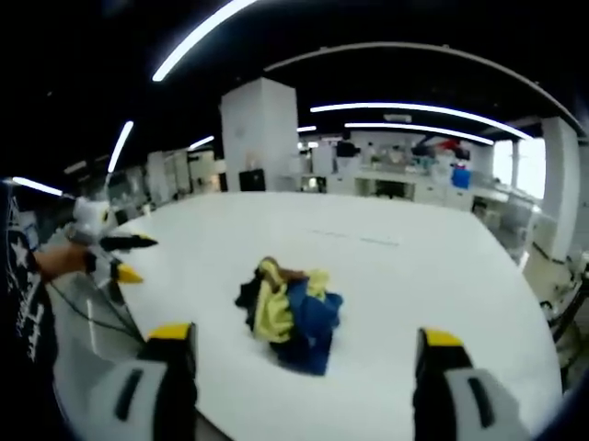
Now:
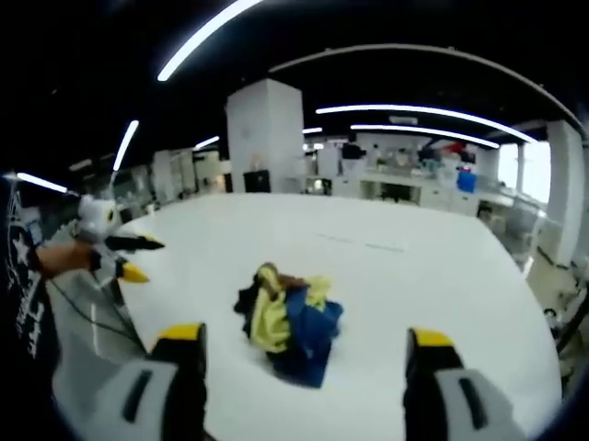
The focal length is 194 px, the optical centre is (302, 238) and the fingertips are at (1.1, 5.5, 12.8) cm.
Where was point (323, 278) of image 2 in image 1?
[321, 271]
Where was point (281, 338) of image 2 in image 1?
[284, 328]
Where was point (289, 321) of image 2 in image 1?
[291, 311]
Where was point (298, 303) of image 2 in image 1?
[299, 294]
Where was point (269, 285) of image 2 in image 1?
[271, 277]
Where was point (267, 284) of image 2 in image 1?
[269, 277]
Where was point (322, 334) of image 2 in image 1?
[323, 325]
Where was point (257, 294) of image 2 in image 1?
[259, 287]
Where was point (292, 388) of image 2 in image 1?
[295, 376]
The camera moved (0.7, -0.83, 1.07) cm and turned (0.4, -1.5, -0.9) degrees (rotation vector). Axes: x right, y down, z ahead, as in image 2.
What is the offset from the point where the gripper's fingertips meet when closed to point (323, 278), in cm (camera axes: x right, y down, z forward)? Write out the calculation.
Same point in image 1: (321, 271)
Lens distortion: small
Corrected for the turn = (321, 271) rotated by (-0.4, 1.5, 0.9) degrees = (326, 273)
Parallax in y = 273 - 278 = -5 px, too small to triangulate
Estimated depth: about 32.6 cm
Right of the camera: about 3.6 cm
Down from the camera: about 7.0 cm
From the fingertips = (right, down, depth) - fingertips = (3.6, 7.0, 32.6) - (1.1, 5.5, 12.8) = (2.5, 1.5, 19.8) cm
Between the fingers? no
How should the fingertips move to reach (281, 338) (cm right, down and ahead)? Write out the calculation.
Same point in image 1: (284, 328)
Lens distortion: small
Corrected for the turn = (284, 328) rotated by (-0.4, 1.5, 0.9) degrees = (288, 329)
Parallax in y = 329 - 338 = -9 px, too small to triangulate
Estimated depth: about 22.2 cm
Right of the camera: about -2.7 cm
Down from the camera: about 12.8 cm
From the fingertips = (right, down, depth) - fingertips = (-2.7, 12.8, 22.2) - (1.1, 5.5, 12.8) = (-3.8, 7.3, 9.4) cm
Between the fingers? no
